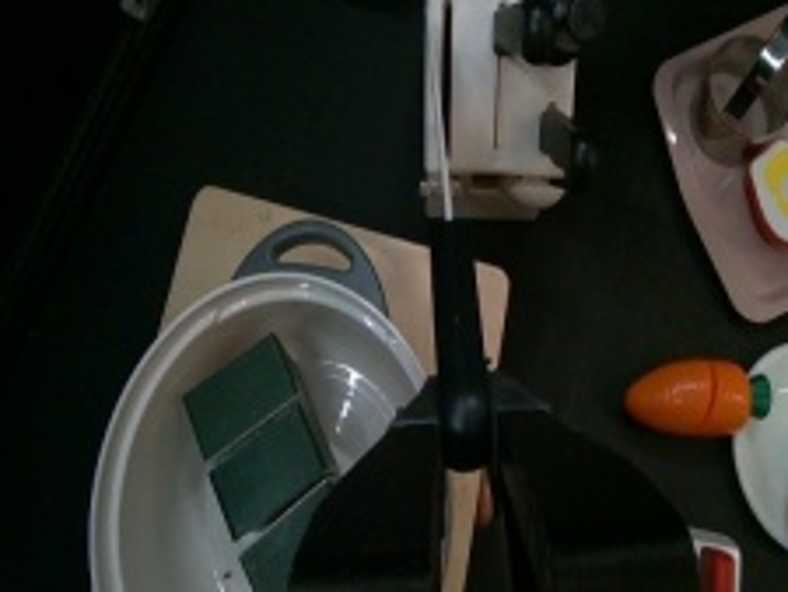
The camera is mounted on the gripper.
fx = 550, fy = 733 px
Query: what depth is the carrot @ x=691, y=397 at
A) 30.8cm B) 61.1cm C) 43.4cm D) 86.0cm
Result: A
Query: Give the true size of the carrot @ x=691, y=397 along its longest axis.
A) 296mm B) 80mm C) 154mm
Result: B
